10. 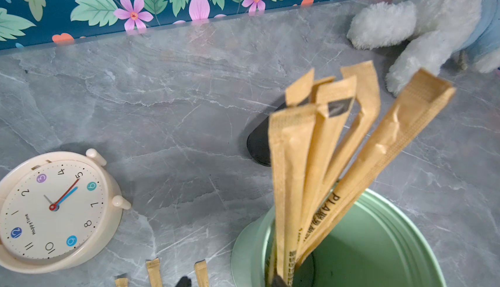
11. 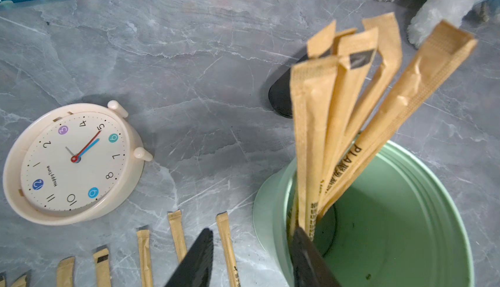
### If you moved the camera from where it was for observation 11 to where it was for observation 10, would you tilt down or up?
Up.

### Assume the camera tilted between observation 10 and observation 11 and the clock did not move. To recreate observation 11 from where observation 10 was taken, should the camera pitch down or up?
Down.

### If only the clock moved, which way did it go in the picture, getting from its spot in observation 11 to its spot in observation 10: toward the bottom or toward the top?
Toward the bottom.

